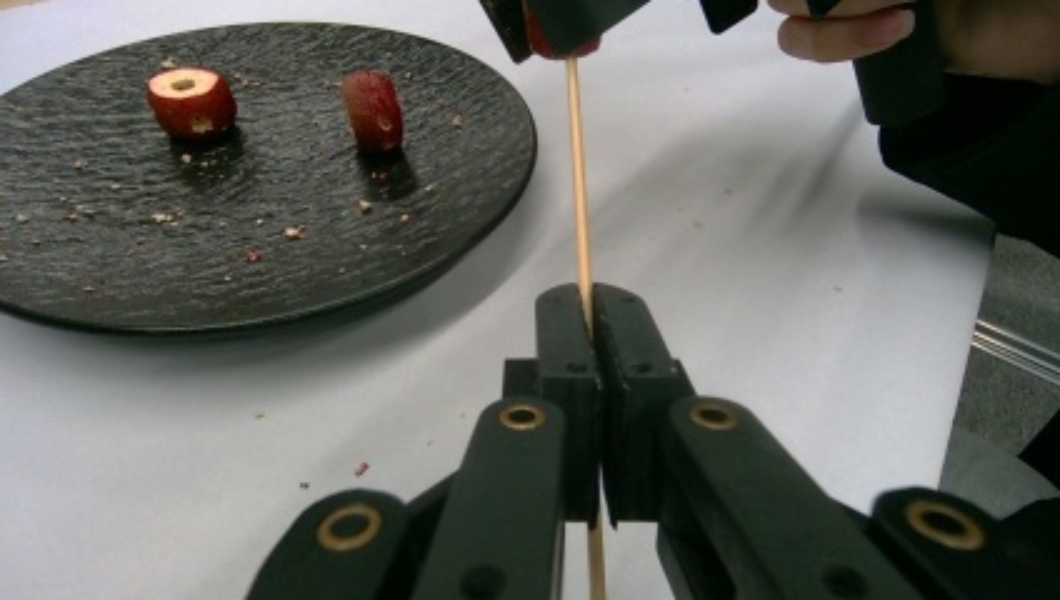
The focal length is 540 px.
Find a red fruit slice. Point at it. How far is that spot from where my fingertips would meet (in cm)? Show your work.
Where the fingertips would meet: pixel (576, 336), depth: about 11.4 cm
Red fruit slice: pixel (368, 93), depth: about 20.7 cm
Ahead = object depth - fingertip depth = 20.7 - 11.4 = 9.3 cm
Right of the fingertips: about -7.1 cm
Down from the fingertips: about -8.7 cm
Total distance = sqrt(ahead^2 + right^2 + down^2) = sqrt(9.3^2 + (-7.1)^2 + (-8.7)^2) = 14.6 cm
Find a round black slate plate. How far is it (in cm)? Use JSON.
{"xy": [141, 218], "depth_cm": 18.6}
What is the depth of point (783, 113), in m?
0.296
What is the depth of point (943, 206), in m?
0.246
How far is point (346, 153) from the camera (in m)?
0.224
